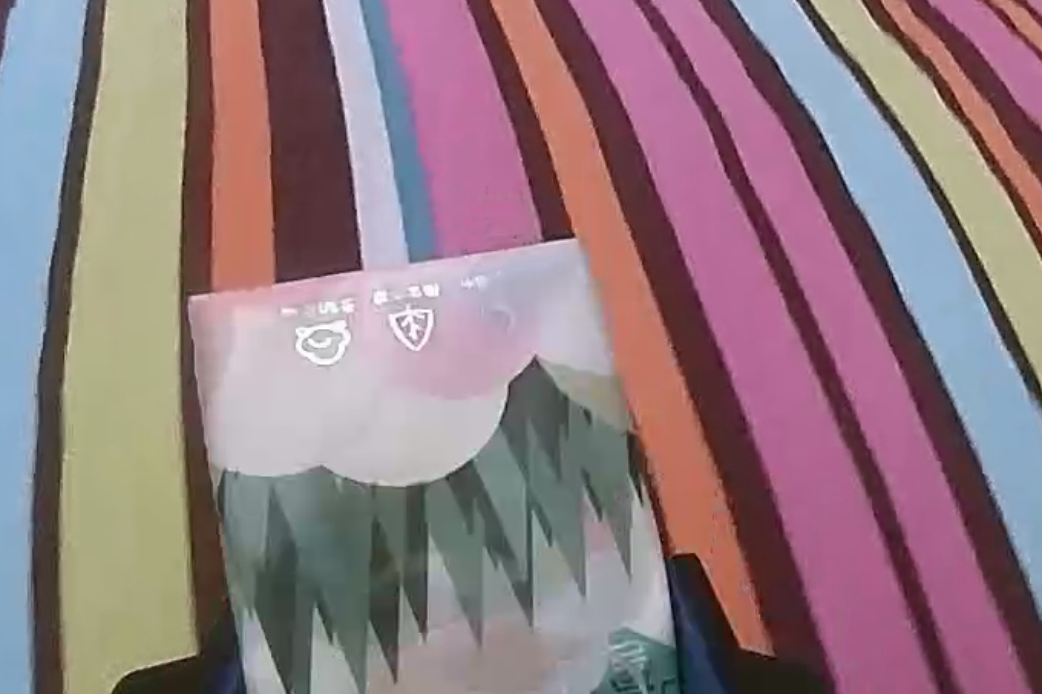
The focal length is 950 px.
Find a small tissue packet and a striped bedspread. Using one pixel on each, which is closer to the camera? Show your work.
Small tissue packet: at (451, 567), depth ≈ 9.4 cm
Striped bedspread: at (98, 62), depth ≈ 28.8 cm
Depths: 9.4 < 28.8
Answer: small tissue packet
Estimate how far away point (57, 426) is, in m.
0.213
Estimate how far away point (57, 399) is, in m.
0.217
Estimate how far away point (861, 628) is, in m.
0.201
